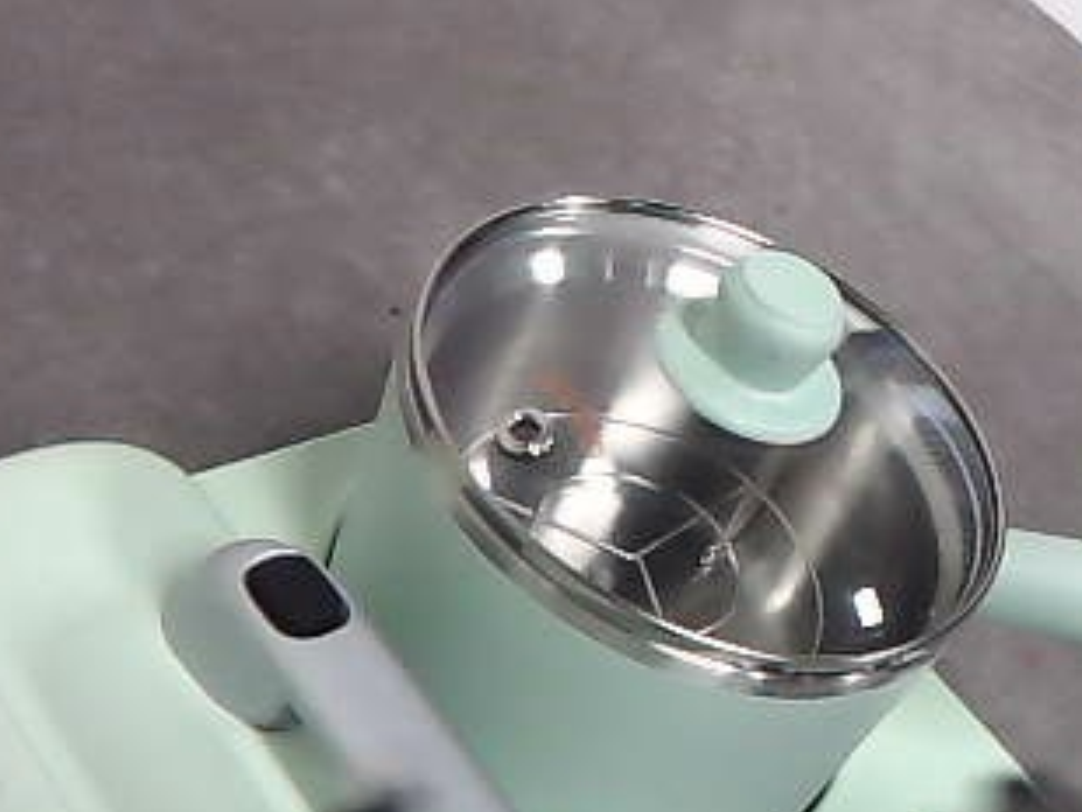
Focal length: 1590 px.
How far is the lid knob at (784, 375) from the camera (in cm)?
37.6
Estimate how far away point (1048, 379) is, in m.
0.737
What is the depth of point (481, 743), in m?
0.374
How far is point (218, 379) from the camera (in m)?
0.536
